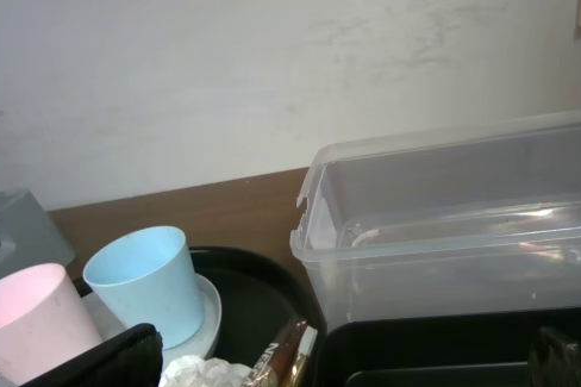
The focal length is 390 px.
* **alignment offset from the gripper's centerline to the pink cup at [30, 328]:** Left: 21.4 cm, down: 11.5 cm.
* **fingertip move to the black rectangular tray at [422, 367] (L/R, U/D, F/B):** Right: 5.5 cm, down: 14.8 cm, forward: 12.9 cm.
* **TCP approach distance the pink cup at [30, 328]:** 12.9 cm.
